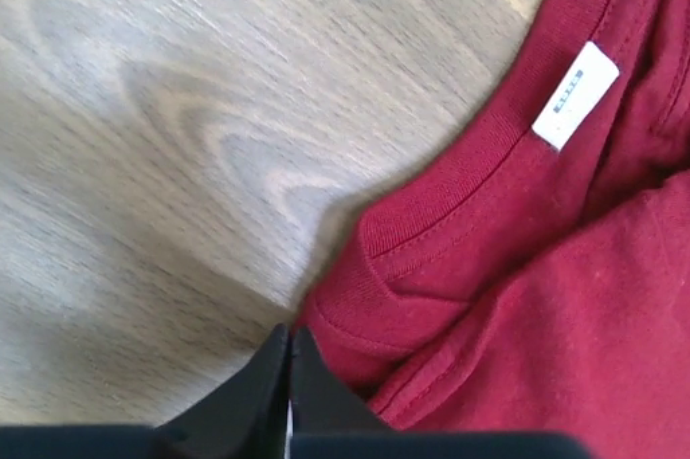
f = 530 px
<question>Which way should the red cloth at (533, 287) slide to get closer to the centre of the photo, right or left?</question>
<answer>Left.</answer>
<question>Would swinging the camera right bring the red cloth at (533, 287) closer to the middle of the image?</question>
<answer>Yes.</answer>
